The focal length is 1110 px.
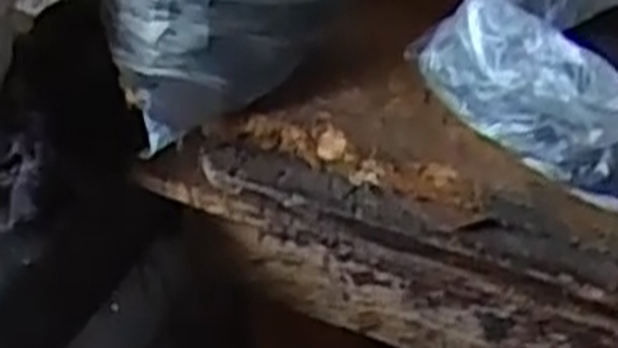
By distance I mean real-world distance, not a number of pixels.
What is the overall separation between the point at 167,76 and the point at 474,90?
222 mm

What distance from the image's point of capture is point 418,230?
2.539ft

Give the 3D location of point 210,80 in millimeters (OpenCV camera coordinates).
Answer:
(-71, -67, 798)

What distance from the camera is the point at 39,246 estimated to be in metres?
0.832

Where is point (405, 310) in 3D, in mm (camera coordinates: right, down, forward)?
(74, 105, 869)

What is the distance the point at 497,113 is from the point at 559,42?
0.204ft

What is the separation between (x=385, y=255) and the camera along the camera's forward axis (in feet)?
2.602

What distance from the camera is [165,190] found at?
2.805 ft

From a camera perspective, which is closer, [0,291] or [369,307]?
[0,291]

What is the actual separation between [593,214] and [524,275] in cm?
6.0

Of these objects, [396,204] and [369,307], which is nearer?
[396,204]

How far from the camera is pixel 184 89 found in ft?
2.590

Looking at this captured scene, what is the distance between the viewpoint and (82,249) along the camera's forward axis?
0.877m

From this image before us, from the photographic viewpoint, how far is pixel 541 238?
746 millimetres

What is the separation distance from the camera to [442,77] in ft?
2.479

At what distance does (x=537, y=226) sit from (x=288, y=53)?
8.33 inches

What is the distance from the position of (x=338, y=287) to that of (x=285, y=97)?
167mm

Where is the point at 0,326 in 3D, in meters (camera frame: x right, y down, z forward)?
(-0.220, 0.108, 0.788)

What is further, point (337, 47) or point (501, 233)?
point (337, 47)

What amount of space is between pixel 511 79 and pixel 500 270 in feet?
0.418

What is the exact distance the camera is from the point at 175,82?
2.590 feet
